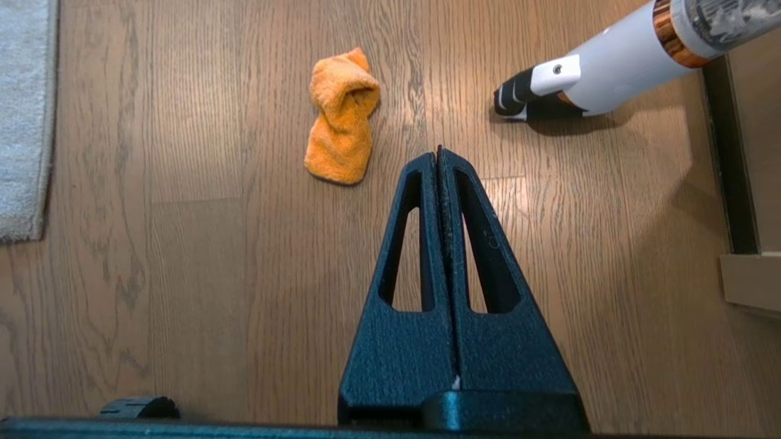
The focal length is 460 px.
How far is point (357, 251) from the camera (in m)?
0.598
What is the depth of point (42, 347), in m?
0.602
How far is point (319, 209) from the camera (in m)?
0.608
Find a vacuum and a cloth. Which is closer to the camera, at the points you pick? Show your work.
Vacuum: pixel (625, 62), depth ≈ 43.8 cm
Cloth: pixel (341, 115), depth ≈ 56.8 cm
Depths: 43.8 < 56.8
Answer: vacuum
